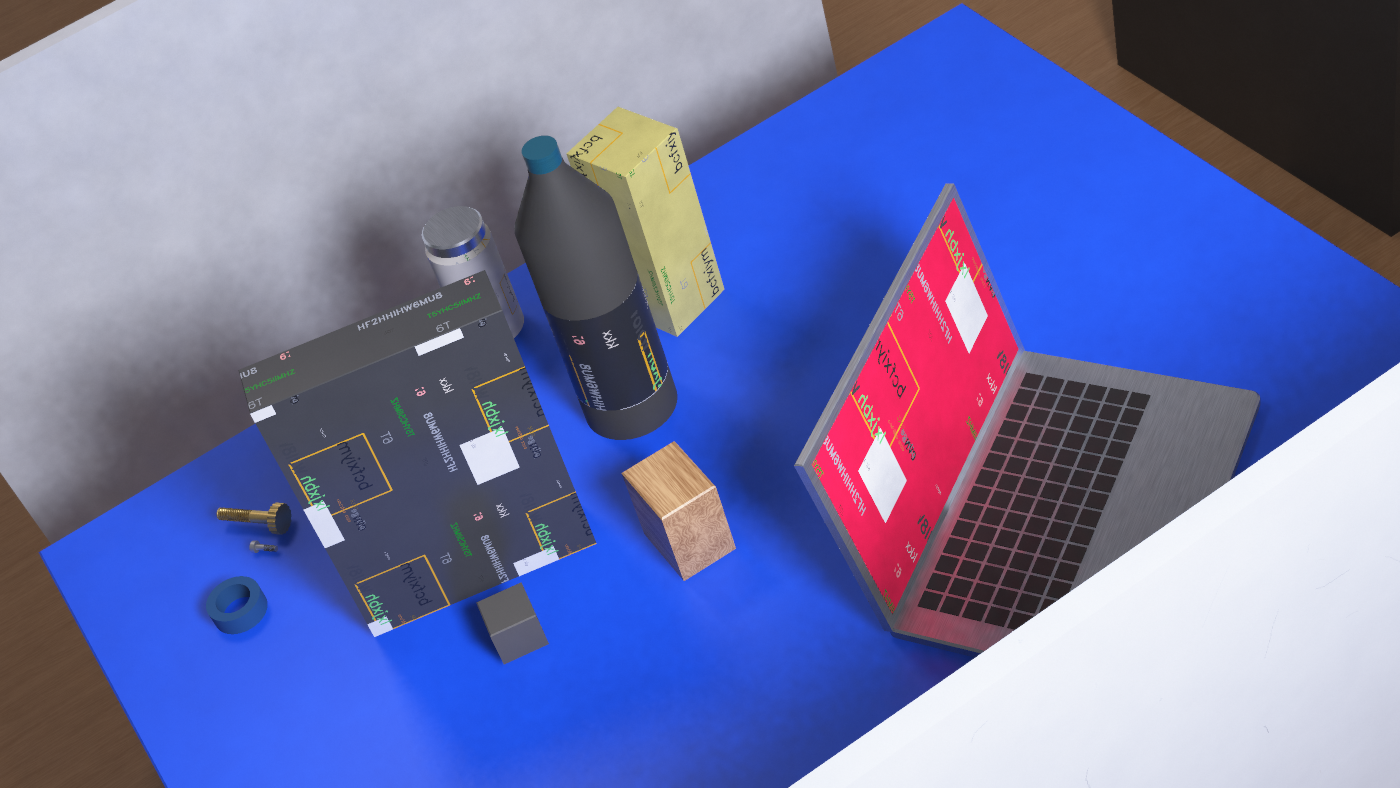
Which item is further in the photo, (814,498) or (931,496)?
(931,496)

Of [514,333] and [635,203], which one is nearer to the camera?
[635,203]

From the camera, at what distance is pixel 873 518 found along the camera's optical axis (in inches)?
62.70

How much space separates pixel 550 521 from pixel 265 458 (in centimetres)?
35.3

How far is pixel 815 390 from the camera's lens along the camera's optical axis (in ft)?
6.029

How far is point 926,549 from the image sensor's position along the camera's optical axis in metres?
1.665

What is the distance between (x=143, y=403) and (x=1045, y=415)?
1.079 m

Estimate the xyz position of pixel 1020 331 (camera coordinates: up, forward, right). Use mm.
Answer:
(56, 1832, 288)

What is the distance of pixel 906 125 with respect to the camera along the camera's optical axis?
2.063m

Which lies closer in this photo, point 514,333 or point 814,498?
point 814,498

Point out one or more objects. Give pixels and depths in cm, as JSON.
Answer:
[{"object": "bottle", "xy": [592, 297], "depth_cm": 172.1}, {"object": "box", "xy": [420, 453], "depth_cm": 163.3}]

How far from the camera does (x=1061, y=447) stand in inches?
67.45

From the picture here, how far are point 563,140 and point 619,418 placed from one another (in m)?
0.683

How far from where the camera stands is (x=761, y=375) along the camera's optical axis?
1.866m

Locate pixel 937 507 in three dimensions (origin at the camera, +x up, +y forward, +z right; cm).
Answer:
(-9.3, 167.7, 19.6)

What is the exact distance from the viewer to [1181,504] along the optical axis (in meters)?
1.645

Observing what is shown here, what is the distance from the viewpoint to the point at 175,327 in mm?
2267

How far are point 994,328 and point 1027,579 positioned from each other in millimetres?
239
